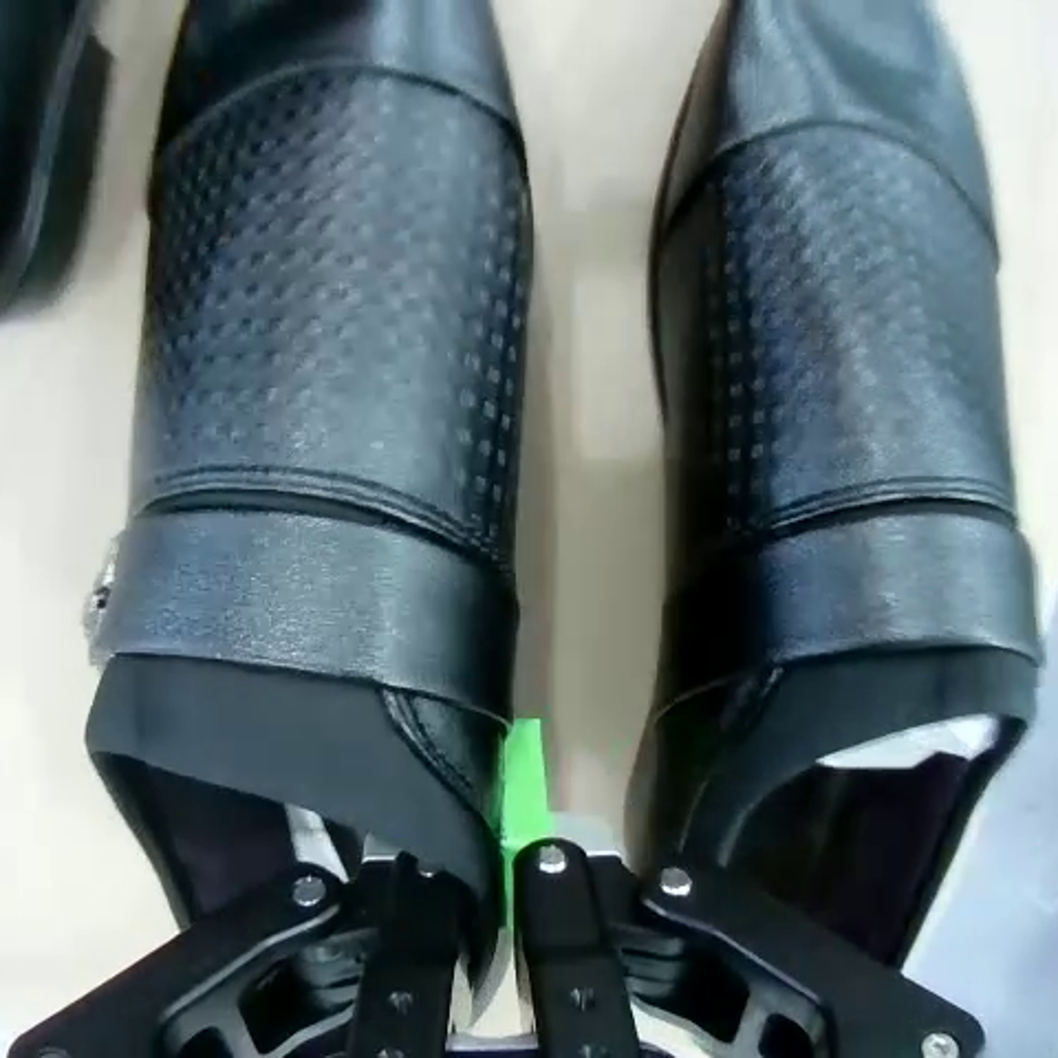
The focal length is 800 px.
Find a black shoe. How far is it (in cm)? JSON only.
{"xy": [307, 633], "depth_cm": 9.6}
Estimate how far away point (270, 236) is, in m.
0.109
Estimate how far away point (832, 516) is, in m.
0.122
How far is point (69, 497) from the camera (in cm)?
20.1
